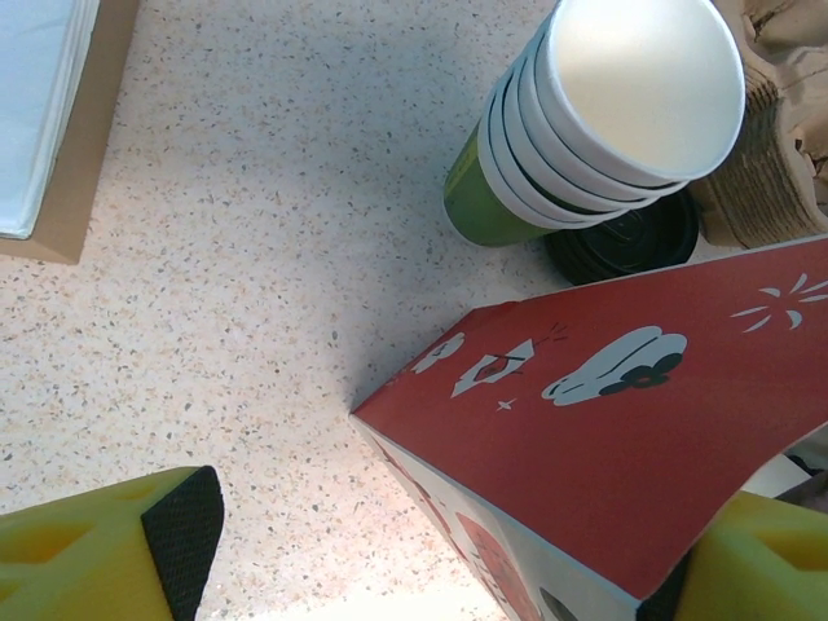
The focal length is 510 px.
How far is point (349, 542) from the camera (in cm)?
30.6
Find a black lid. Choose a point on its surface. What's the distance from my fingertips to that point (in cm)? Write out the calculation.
Where the fingertips would meet: at (420, 494), depth ≈ 9.3 cm
Black lid: at (656, 236), depth ≈ 33.3 cm
Ahead = object depth − fingertip depth = 33.3 − 9.3 = 24.0 cm
Right of the fingertips ≈ 16.0 cm
Down from the fingertips ≈ -8.3 cm
Total distance = √(ahead² + right² + down²) = √(24.0² + 16.0² + (-8.3)²) = 30.0 cm
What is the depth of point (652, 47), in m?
0.209
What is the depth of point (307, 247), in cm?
32.1
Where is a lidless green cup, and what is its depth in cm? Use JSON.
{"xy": [481, 219], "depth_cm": 28.8}
